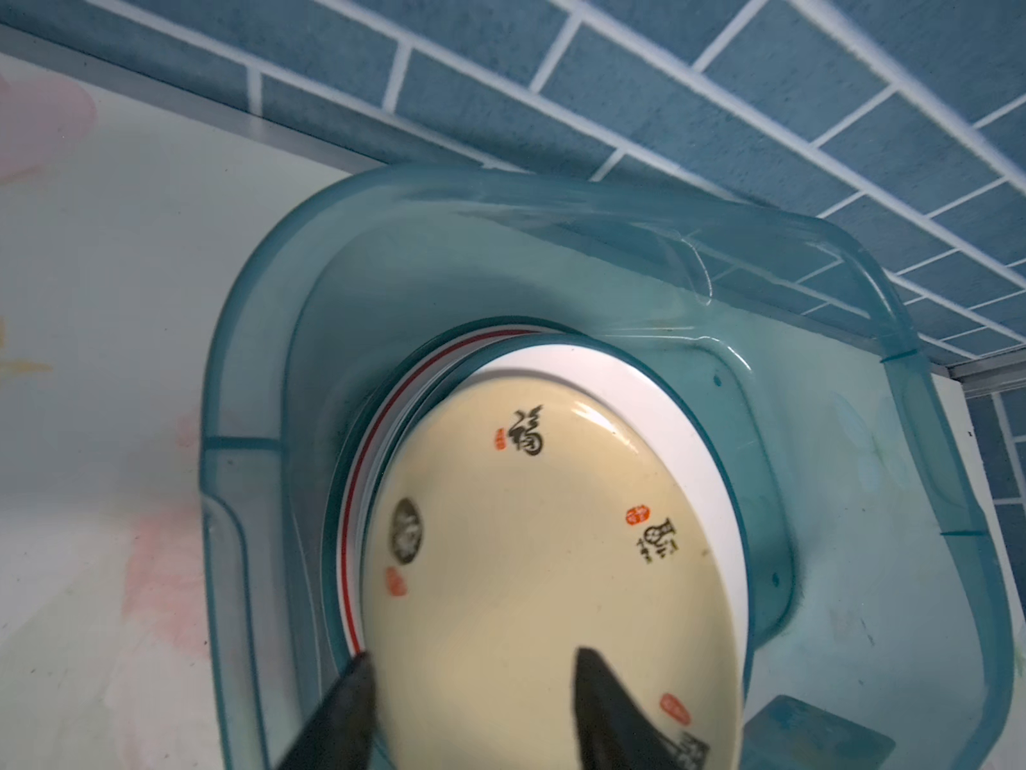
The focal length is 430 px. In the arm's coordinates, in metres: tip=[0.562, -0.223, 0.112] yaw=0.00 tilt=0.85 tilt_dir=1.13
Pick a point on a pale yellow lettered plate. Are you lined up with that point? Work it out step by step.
Pale yellow lettered plate: pixel (540, 566)
Going straight down, the gripper lands at: (372, 606)
Error right in the image ≈ 0.053 m
Error up in the image ≈ 0.015 m
Image right, in the arm's axes = (cos(yaw), sin(yaw)) = (cos(0.00), sin(0.00)) = (1.000, 0.000)
Image up, in the arm's axes = (-sin(yaw), cos(yaw)) = (0.000, 1.000)
Move = error right * image right + error up * image up = 0.053 * (1.000, 0.000) + 0.015 * (0.000, 1.000) = (0.053, 0.015) m
Goal = tip + move = (0.562, -0.223) + (0.053, 0.015) = (0.615, -0.208) m
Length of the move = sqrt(0.053^2 + 0.015^2) = 0.055 m
Lined up (within 0.02 m)? 0.055 >= 0.02, so no
